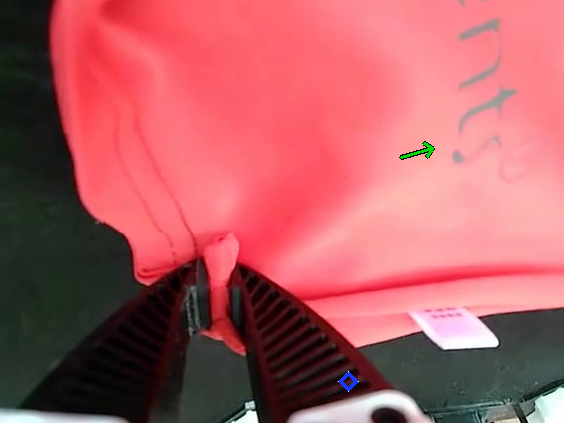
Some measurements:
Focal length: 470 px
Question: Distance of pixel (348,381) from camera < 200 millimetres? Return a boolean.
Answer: True

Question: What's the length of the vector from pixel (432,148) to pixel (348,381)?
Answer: About 76 millimetres

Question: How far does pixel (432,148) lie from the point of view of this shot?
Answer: About 138 millimetres

